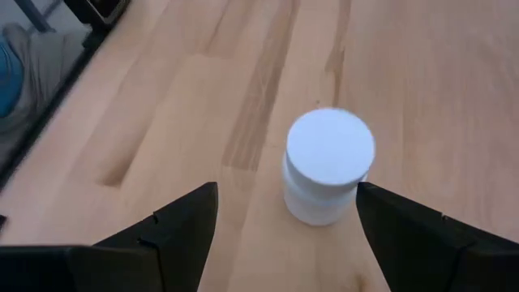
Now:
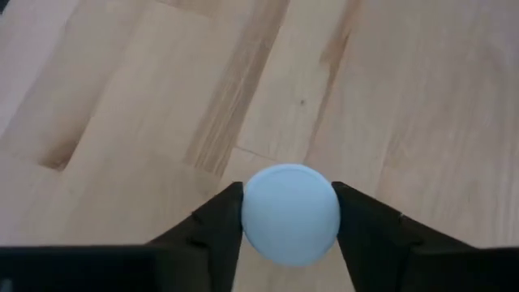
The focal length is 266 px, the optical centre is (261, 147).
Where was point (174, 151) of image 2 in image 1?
[212, 157]
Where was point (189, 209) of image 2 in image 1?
[230, 204]
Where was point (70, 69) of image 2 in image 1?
[125, 110]
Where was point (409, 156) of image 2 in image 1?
[425, 128]
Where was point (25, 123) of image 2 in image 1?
[90, 155]
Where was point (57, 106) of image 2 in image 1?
[115, 138]
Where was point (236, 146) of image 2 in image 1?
[265, 145]
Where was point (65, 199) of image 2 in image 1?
[121, 210]
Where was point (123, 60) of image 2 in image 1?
[166, 97]
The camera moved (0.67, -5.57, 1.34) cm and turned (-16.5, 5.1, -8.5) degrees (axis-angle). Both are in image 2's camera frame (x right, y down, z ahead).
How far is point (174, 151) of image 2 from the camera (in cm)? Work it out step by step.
Match in image 1: (212, 157)
Lens distortion: small
Without the rotation = (212, 157) rotated by (16.5, -5.1, 8.5) degrees = (190, 69)
Parallax in y = 69 - 151 = -82 px
Pixels from centre = 69 - 147 = -78 px
Depth = (focal length * move down - pixels from centre * move ahead) / parallax = (266 * (-5.57) - (-78) * 1.34) / (-82) = (-1481.62 - (-104.52)) / (-82) = -1377.1 / (-82) = 16.8 cm
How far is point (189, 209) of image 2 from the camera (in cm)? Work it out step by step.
Match in image 1: (230, 204)
Lens distortion: small
Without the rotation = (230, 204) rotated by (16.5, -5.1, 8.5) degrees = (204, 120)
Parallax in y = 120 - 209 = -89 px
Pixels from centre = 120 - 147 = -27 px
Depth = (focal length * move down - pixels from centre * move ahead) / parallax = (266 * (-5.57) - (-27) * 1.34) / (-89) = (-1481.62 - (-36.18)) / (-89) = -1445.44 / (-89) = 16.2 cm
